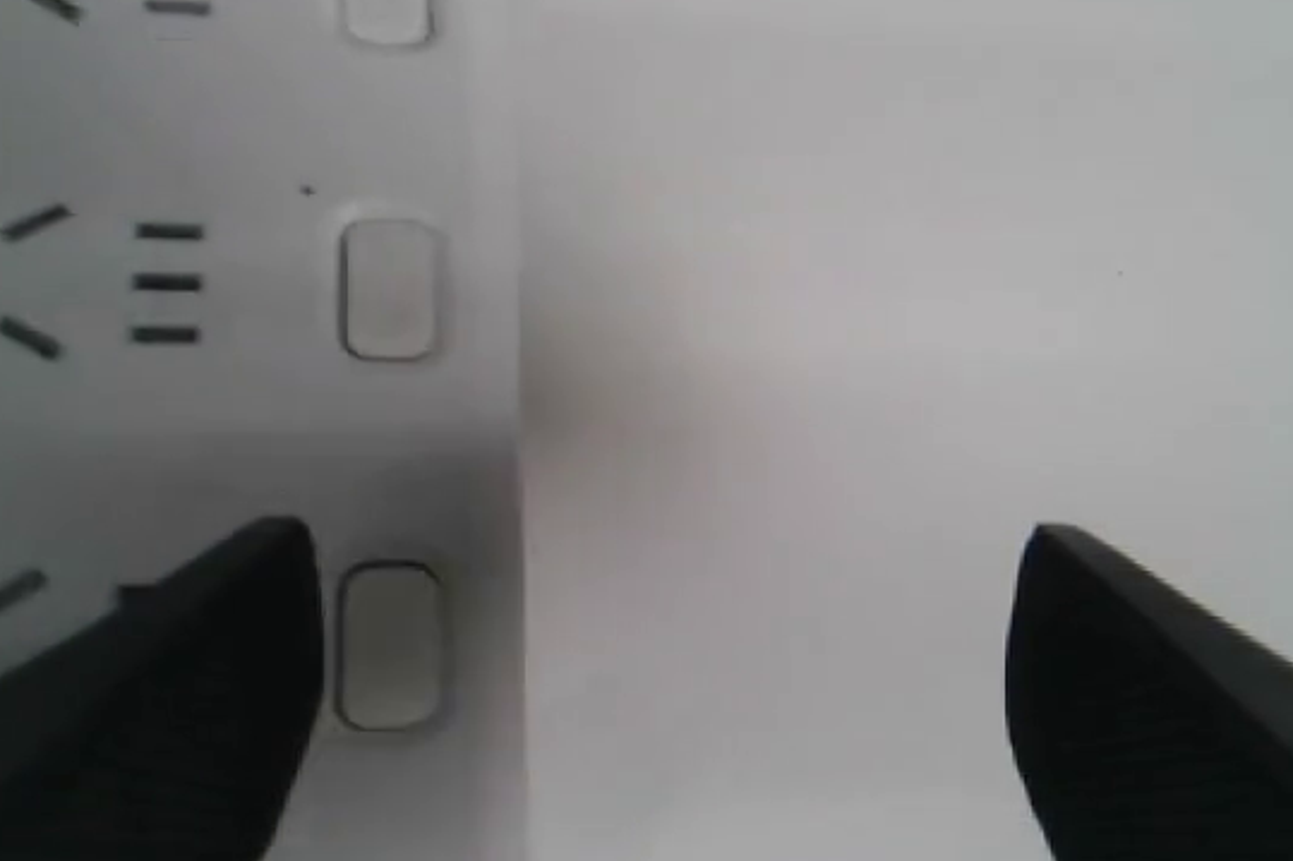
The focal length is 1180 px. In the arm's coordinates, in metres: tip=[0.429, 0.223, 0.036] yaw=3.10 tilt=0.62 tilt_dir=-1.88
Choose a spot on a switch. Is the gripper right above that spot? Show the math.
Switch: at (392, 272)
Where the gripper would land: (590, 657)
Offset right in the image ~ -0.030 m
Offset up in the image ~ 0.047 m
Image right, in the arm's axes = (cos(yaw), sin(yaw)) = (cos(3.10), sin(3.10)) = (-0.999, 0.042)
Image up, in the arm's axes = (-sin(yaw), cos(yaw)) = (-0.042, -0.999)
Move = offset right * image right + offset up * image up = -0.030 * (-0.999, 0.042) + 0.047 * (-0.042, -0.999) = (0.028, -0.048) m
Target = tip + move = (0.429, 0.223) + (0.028, -0.048) = (0.457, 0.175) m
Distance to move = sqrt(0.028**2 + (-0.048)**2) = 0.056 m
Lined up (within 0.02 m)? 0.056 >= 0.02, so no
